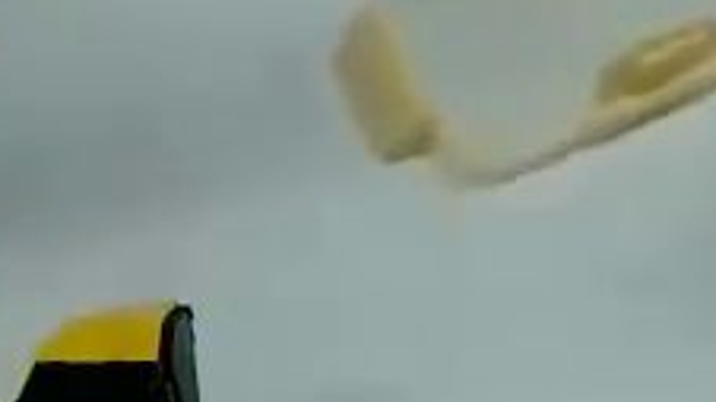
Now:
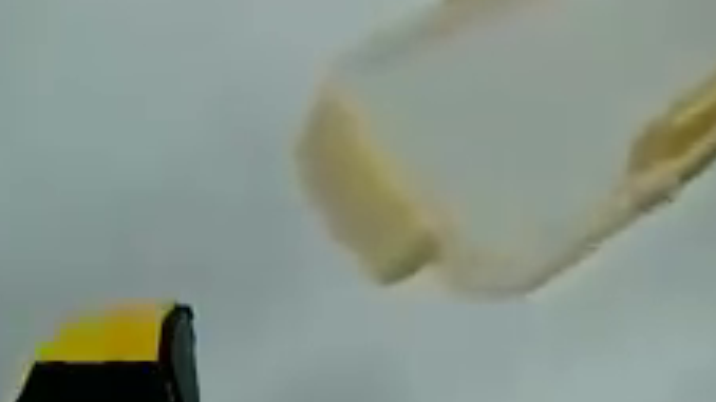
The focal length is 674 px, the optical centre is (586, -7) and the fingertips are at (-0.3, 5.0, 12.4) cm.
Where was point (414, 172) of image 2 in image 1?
[427, 78]
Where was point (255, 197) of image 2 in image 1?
[286, 94]
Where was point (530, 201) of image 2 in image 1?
[516, 112]
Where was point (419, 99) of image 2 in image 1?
[440, 26]
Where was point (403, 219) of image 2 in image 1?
[409, 108]
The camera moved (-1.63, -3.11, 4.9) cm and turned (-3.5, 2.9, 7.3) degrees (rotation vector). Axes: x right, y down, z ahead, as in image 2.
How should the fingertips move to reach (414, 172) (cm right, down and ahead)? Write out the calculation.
Match in image 1: (427, 78)
Lens distortion: small
With the camera's turn undone = (427, 78) rotated by (3.5, -2.9, -7.3) degrees = (401, 59)
Disparity in y = 59 - 172 = -113 px
Pixels from centre = 59 - (-7) = 66 px
Depth = (focal length * move down - pixels from centre * move ahead) / disparity = (674 * (-3.11) - 66 * 4.9) / (-113) = (-2096.14 - 323.4) / (-113) = -2419.54 / (-113) = 21.4 cm
Right of the camera ~ -5.7 cm
Down from the camera ~ 6.0 cm
Offset = (right, down, depth) - fingertips = (-5.7, 6.0, 21.4) - (-0.3, 5.0, 12.4) = (-5.4, 1.0, 9.0) cm
Between the fingers? no
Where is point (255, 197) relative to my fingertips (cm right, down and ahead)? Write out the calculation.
Match in image 1: (286, 94)
Lens distortion: too large to triangulate
Depth ~ 19.2 cm
Right of the camera ~ -10.7 cm
Down from the camera ~ 6.6 cm
Offset = (right, down, depth) - fingertips = (-10.7, 6.6, 19.2) - (-0.3, 5.0, 12.4) = (-10.4, 1.6, 6.8) cm
Between the fingers? no
